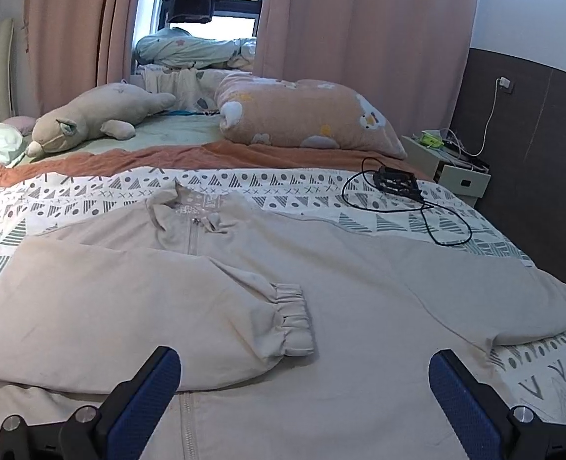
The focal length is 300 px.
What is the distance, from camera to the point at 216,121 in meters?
1.194

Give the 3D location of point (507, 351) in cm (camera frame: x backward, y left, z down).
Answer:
(-30.5, -30.5, 15.8)

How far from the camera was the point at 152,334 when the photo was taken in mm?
282

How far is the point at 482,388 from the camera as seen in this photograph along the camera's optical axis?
71mm

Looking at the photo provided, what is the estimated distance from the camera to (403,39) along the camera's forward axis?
133.5 cm

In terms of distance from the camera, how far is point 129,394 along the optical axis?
0.240 feet

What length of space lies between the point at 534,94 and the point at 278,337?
1723mm

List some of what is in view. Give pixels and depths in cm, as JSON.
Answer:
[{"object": "jacket", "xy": [304, 325], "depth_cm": 31.2}]

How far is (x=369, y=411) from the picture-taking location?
0.237 meters

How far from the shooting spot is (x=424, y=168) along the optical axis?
1407 millimetres

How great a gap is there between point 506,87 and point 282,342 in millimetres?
1802

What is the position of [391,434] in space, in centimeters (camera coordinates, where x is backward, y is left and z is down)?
(-21.5, -9.6, 18.2)

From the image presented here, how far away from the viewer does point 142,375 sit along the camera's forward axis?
8.4 cm

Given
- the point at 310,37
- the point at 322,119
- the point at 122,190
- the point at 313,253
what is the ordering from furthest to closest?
the point at 310,37, the point at 322,119, the point at 122,190, the point at 313,253

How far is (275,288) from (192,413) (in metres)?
0.186

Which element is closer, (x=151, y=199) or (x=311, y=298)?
(x=311, y=298)

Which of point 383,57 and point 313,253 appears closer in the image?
point 313,253

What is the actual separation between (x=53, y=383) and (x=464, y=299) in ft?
1.776
